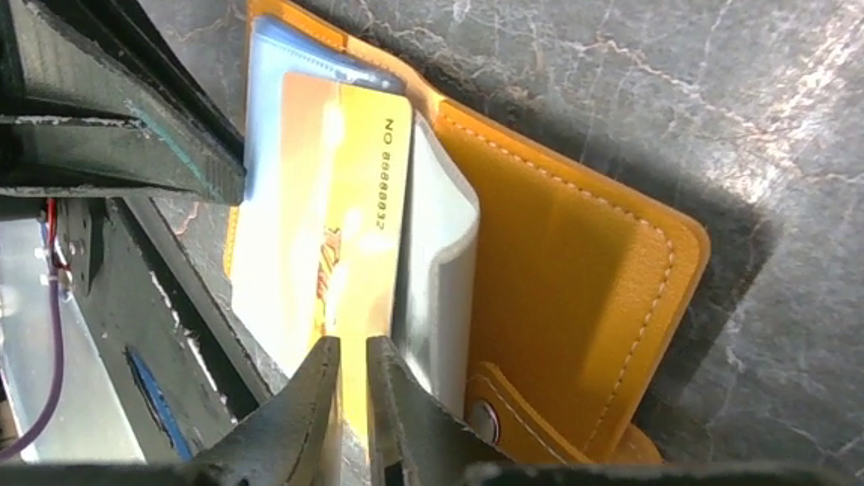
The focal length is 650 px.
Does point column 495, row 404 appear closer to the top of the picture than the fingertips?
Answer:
no
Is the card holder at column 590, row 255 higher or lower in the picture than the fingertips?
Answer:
higher
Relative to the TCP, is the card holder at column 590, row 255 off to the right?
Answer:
yes
